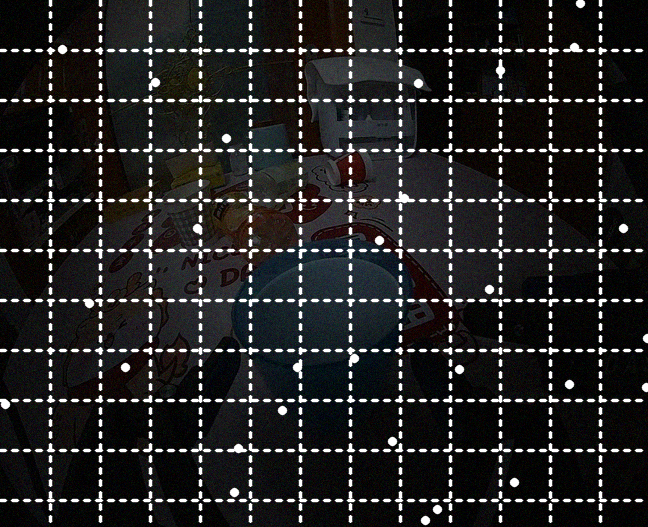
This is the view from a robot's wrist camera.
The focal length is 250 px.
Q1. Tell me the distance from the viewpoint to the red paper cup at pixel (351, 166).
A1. 17.1 inches

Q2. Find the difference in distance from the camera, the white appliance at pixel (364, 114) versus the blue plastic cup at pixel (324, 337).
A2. 17.8 inches

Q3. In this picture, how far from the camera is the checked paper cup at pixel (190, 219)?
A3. 11.2 inches

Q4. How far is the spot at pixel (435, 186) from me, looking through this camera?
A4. 17.9 inches

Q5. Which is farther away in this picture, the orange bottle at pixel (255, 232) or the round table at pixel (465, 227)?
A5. The round table

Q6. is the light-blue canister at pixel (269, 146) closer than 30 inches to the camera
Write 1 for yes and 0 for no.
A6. 1

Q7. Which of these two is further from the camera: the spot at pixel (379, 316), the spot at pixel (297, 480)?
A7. The spot at pixel (297, 480)

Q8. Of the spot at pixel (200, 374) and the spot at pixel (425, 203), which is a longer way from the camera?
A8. The spot at pixel (425, 203)

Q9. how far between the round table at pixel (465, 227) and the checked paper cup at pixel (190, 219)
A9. 15.1 inches

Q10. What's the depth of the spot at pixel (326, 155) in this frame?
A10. 27.4 inches

